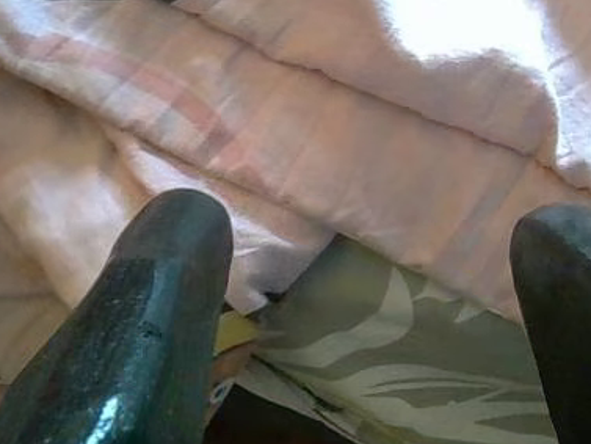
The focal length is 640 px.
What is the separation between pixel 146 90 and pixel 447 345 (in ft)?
0.51

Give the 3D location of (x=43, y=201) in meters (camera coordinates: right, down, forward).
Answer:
(-0.090, -0.007, 0.228)

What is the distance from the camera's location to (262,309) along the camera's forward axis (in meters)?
0.24

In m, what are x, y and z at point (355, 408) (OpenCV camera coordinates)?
(0.029, 0.094, 0.318)

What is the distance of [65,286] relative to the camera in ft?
0.73

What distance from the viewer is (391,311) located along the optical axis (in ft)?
0.83

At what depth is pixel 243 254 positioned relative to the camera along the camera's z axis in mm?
220

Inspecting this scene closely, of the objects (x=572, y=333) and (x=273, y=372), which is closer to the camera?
(x=572, y=333)

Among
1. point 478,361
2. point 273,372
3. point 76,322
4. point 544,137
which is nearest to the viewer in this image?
point 76,322

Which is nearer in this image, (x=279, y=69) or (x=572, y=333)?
(x=572, y=333)

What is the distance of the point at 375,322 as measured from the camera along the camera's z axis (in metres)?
0.26

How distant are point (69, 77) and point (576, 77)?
0.18 metres

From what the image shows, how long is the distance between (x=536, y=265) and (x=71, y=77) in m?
0.18

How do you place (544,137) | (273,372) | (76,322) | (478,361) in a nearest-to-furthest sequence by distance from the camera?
(76,322), (544,137), (478,361), (273,372)

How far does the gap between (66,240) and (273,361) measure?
120 mm

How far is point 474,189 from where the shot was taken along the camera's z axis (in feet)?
0.71

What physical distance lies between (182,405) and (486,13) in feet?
0.61

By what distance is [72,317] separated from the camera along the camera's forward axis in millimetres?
70

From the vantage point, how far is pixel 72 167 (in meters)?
0.23

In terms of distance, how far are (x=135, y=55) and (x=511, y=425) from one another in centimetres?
23.9

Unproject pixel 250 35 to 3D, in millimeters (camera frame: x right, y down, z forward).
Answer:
(-17, -66, 221)

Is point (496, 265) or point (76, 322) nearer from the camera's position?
point (76, 322)

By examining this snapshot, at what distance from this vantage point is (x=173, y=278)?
0.239 ft
